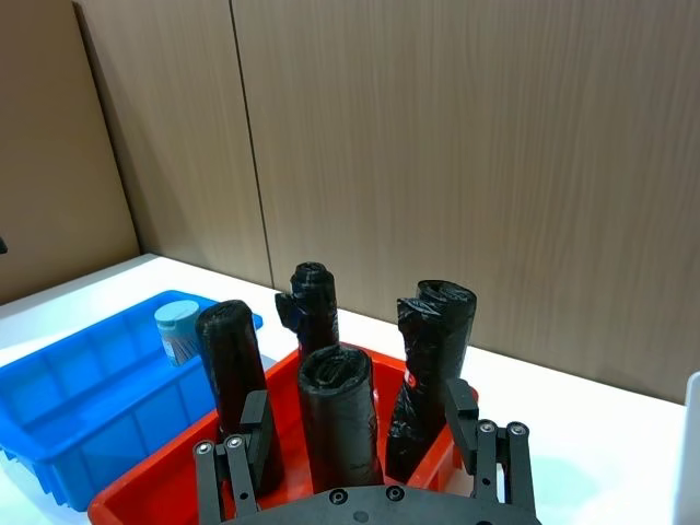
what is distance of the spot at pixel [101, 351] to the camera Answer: Measured from the camera, the spot at pixel [101, 351] is 0.502 m away.
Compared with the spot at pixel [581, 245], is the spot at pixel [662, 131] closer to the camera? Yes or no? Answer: yes
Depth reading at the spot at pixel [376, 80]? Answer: The depth at the spot at pixel [376, 80] is 0.486 m.
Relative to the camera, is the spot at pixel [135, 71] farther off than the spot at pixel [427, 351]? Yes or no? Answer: yes
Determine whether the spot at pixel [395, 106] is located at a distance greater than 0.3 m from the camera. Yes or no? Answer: yes
